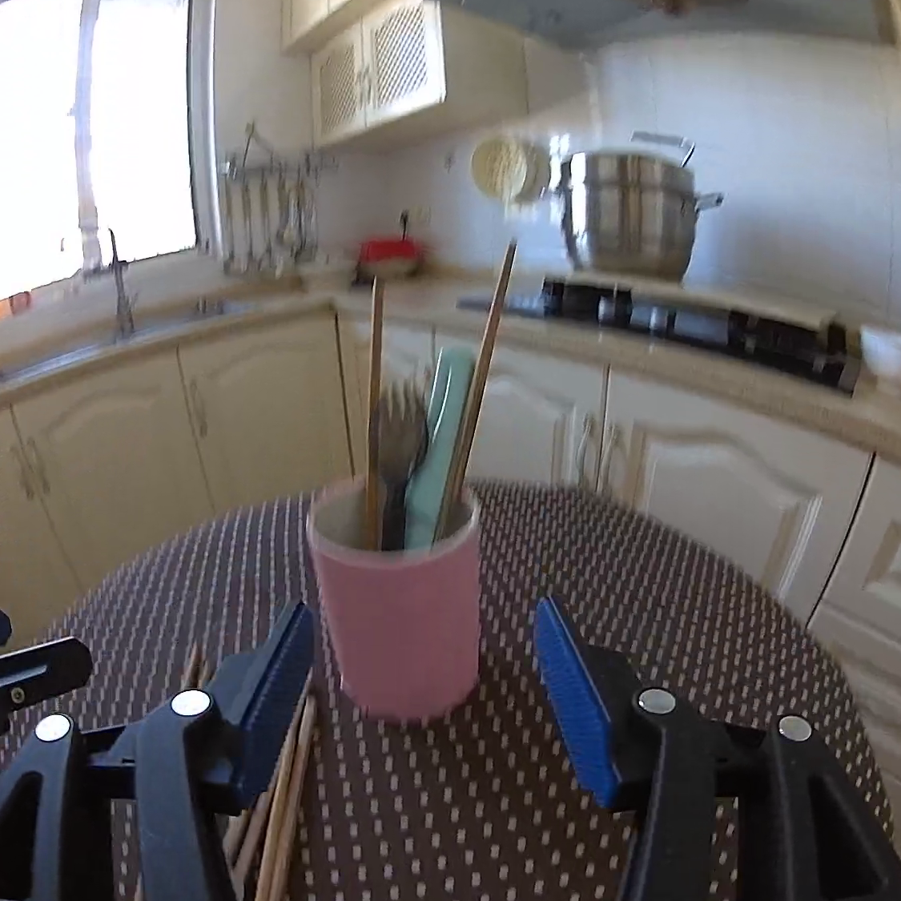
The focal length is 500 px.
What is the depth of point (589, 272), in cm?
80.1
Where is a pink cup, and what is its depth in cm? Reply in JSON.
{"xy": [401, 615], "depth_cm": 20.5}
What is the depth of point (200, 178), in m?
1.358
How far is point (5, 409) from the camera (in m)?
0.769
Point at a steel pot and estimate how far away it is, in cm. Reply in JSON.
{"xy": [632, 207], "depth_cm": 72.3}
